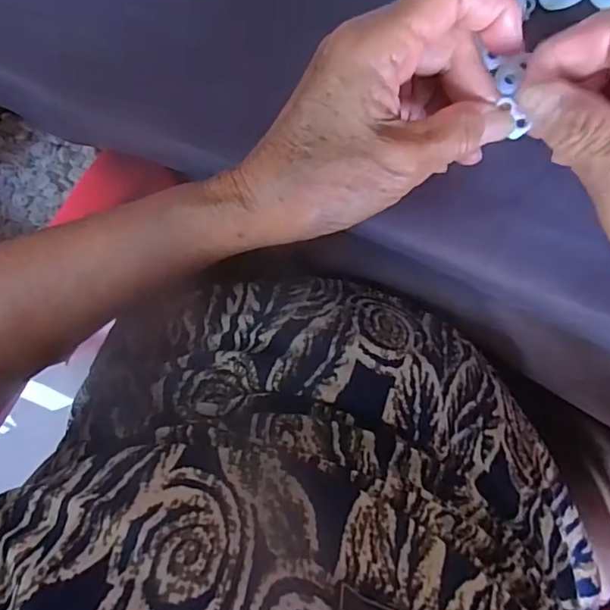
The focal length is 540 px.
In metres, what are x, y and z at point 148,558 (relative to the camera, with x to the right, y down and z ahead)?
(-0.048, 0.078, 0.168)

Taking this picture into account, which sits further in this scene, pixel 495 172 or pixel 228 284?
pixel 228 284

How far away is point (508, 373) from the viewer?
34.9cm

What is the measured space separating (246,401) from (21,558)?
0.117 metres

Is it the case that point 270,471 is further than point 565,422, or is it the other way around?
point 565,422

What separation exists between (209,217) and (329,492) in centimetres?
11.9

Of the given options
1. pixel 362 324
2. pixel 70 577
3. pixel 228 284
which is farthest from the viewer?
pixel 228 284

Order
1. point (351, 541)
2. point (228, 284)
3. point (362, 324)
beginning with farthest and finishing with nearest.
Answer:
point (228, 284), point (362, 324), point (351, 541)

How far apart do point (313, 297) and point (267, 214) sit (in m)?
0.105

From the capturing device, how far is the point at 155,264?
0.233m

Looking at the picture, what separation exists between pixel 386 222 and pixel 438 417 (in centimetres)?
10.0

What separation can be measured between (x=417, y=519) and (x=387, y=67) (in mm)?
174

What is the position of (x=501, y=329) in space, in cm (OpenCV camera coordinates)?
(11.5, 1.4, 33.4)

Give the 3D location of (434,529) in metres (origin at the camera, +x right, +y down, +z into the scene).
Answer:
(0.050, 0.087, 0.222)

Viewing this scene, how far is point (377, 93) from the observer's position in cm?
20.6

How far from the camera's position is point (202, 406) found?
0.258 m

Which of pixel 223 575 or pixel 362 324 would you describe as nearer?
pixel 223 575

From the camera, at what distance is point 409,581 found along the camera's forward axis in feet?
0.673

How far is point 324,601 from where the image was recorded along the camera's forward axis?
184mm

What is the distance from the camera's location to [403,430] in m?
0.258

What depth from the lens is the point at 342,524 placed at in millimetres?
209

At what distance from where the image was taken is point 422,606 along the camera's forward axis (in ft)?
0.653

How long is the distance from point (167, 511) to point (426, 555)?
0.099 metres
